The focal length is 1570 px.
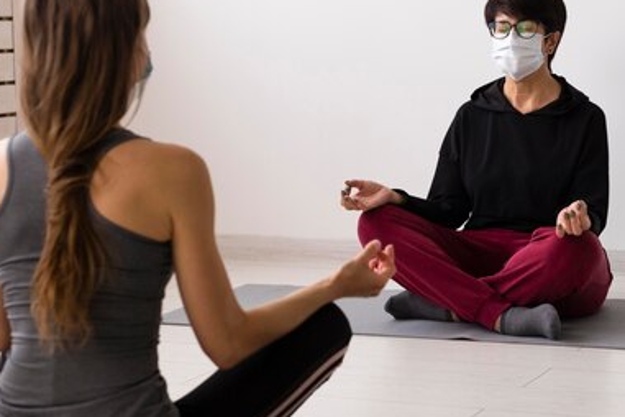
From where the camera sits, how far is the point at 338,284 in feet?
7.90

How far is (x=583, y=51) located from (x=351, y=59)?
32.3 inches

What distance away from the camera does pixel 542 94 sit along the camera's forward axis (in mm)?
4349

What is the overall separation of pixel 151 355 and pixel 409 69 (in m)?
3.05

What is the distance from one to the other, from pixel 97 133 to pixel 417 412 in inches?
47.3

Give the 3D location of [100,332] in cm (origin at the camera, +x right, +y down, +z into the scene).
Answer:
(-30, 18, 227)

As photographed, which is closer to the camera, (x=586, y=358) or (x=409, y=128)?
(x=586, y=358)

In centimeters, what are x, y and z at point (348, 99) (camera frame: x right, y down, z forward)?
(12, -37, 537)

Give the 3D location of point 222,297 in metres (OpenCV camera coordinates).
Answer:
(-0.13, 0.13, 2.28)

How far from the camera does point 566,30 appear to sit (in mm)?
4974

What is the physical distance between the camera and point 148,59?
2302mm

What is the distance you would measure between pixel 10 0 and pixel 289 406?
334 cm

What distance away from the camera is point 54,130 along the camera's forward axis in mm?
2225

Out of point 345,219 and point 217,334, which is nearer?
point 217,334

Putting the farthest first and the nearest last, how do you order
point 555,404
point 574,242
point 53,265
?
point 574,242, point 555,404, point 53,265

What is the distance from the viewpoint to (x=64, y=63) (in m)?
2.20

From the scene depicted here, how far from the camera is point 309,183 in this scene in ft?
18.0

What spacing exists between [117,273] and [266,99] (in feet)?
10.8

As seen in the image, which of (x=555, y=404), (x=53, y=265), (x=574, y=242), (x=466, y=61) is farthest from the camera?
(x=466, y=61)

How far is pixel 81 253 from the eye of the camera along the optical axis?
220cm

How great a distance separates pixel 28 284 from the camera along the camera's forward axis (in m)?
2.29

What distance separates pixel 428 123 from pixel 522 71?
3.25ft

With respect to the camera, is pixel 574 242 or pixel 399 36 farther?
pixel 399 36
